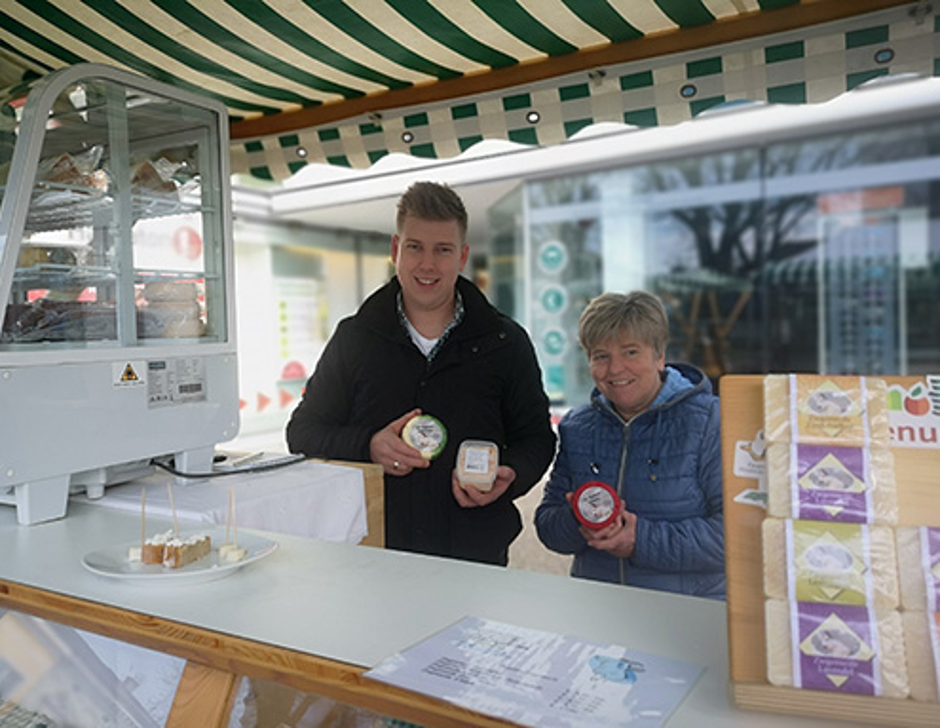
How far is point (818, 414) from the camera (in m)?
0.994
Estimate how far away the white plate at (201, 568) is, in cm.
149.5
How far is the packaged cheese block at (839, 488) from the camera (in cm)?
95.8
